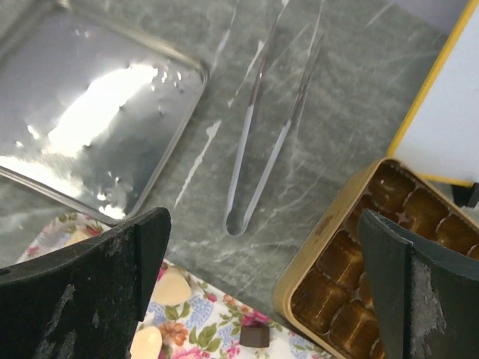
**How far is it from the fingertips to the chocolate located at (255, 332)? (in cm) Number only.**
18.3

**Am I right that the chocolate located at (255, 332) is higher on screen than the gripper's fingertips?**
no

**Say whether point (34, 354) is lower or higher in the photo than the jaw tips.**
lower

